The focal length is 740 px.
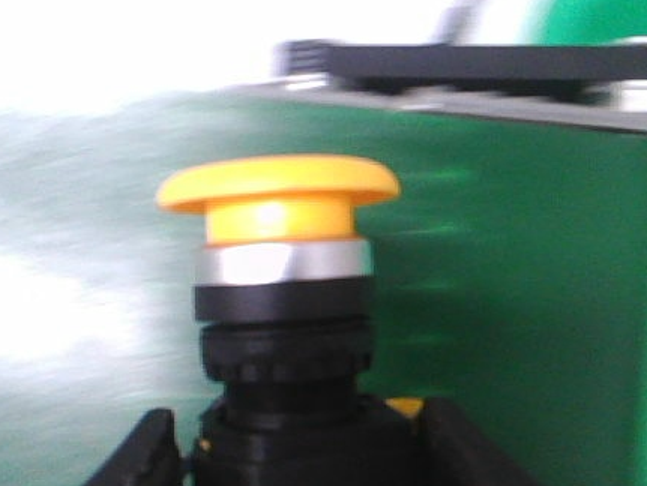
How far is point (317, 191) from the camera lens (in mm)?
104

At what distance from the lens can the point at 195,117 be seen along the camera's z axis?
0.158m

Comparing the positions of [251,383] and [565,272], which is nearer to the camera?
[251,383]

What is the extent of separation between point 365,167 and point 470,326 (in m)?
0.085

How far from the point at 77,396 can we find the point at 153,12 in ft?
0.487

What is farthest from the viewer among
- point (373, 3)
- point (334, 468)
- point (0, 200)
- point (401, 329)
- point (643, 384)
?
point (373, 3)

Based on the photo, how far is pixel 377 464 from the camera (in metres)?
0.103

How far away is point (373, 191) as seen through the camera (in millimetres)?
110

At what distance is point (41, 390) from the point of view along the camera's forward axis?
144 mm

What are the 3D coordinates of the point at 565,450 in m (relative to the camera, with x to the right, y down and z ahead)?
(0.061, 0.053, 0.190)

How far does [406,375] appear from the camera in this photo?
0.573ft

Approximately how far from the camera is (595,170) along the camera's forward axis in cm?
20.3

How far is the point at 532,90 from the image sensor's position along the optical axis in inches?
8.45

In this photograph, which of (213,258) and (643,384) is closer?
(213,258)

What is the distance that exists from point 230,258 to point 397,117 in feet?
0.290

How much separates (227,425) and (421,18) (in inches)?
7.86

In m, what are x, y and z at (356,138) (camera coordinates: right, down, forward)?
(0.008, -0.024, 0.174)

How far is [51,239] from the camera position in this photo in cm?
14.8

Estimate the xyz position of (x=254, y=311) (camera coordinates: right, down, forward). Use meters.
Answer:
(-0.010, 0.010, 0.102)

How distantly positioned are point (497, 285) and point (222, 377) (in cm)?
9.8

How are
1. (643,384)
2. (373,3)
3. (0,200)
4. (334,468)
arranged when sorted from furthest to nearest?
(373,3), (643,384), (0,200), (334,468)

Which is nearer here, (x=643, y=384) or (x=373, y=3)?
(x=643, y=384)

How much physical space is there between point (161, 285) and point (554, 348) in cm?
10.1
